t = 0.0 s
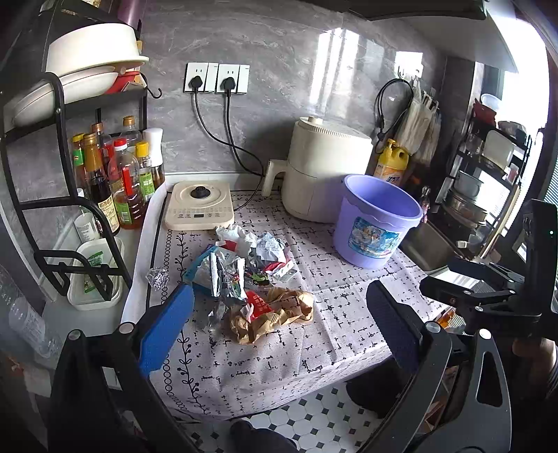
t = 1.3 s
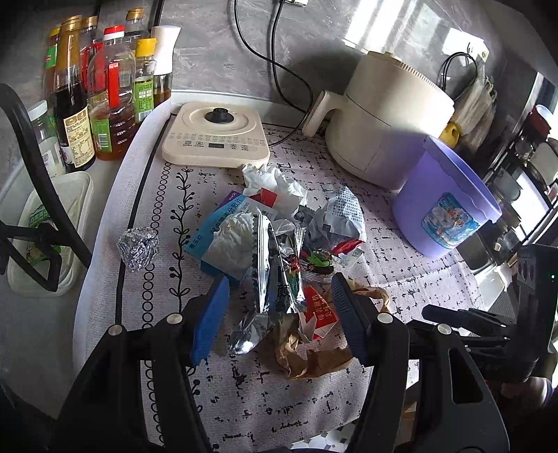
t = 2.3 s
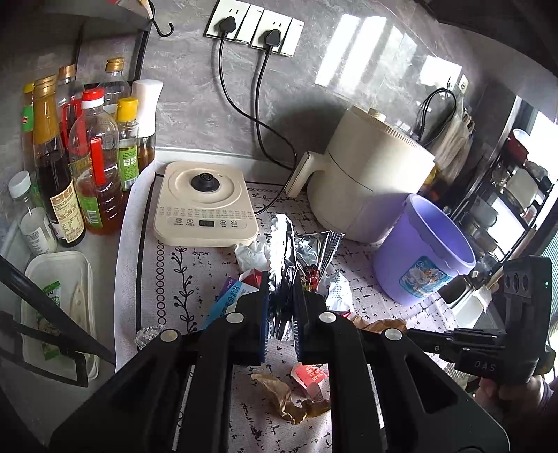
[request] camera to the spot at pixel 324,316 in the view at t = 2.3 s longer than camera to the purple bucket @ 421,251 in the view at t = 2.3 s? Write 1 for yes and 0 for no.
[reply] 0
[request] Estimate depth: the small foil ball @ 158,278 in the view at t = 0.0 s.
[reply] 0.312 m
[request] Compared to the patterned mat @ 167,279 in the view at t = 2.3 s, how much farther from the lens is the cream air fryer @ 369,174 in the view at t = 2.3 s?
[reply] 0.095 m
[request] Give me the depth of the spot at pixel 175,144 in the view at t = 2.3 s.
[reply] 0.406 m
